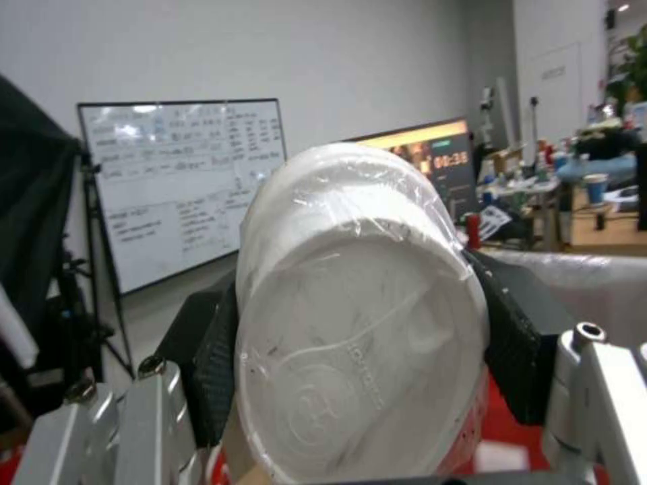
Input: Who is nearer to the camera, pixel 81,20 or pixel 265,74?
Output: Pixel 81,20
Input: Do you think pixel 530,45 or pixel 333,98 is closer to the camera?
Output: Pixel 333,98
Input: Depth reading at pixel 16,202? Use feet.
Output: 2.8 feet
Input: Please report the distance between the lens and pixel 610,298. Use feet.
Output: 1.1 feet
